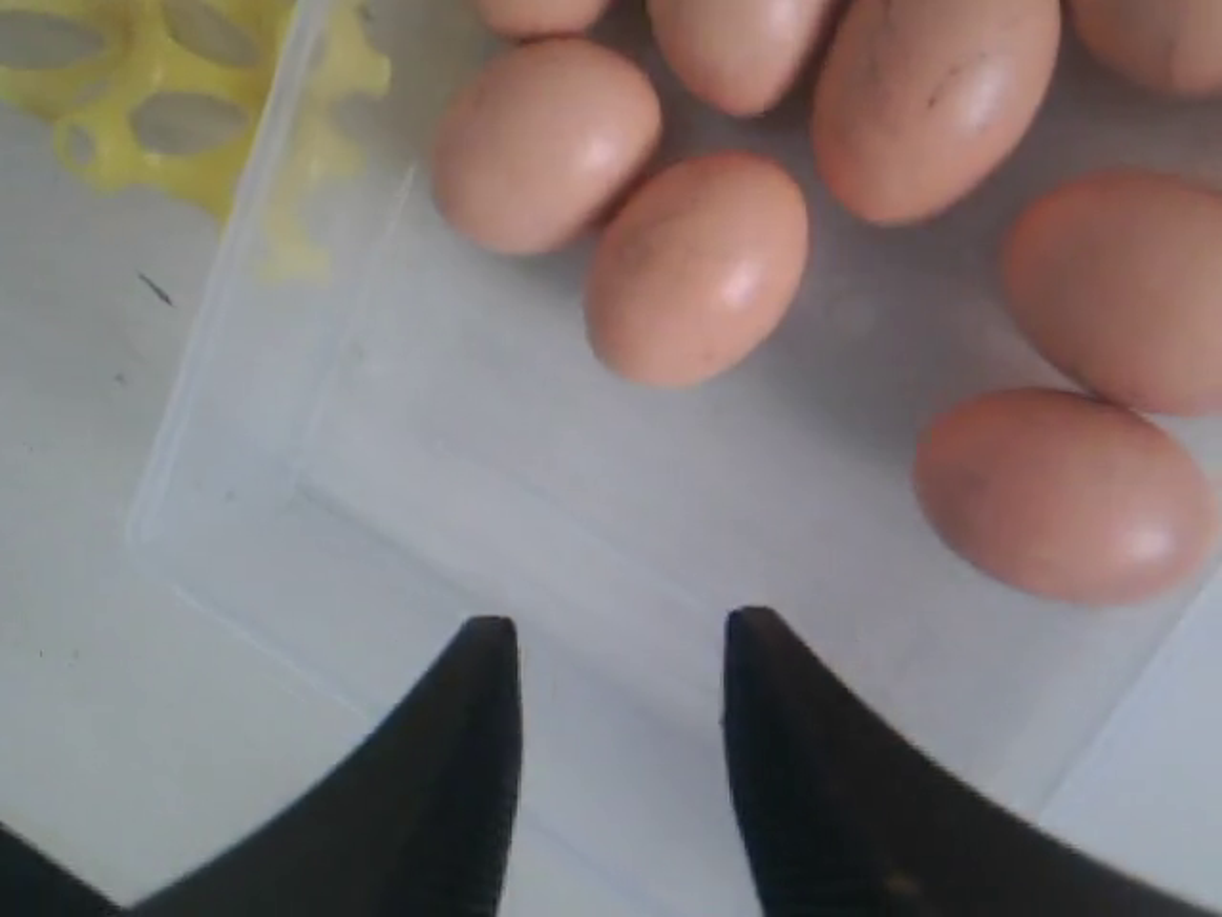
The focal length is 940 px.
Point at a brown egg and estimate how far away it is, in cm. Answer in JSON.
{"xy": [930, 90], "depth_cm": 18.0}
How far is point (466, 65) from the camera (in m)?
0.246
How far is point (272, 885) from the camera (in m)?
0.064
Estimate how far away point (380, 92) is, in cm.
25.8
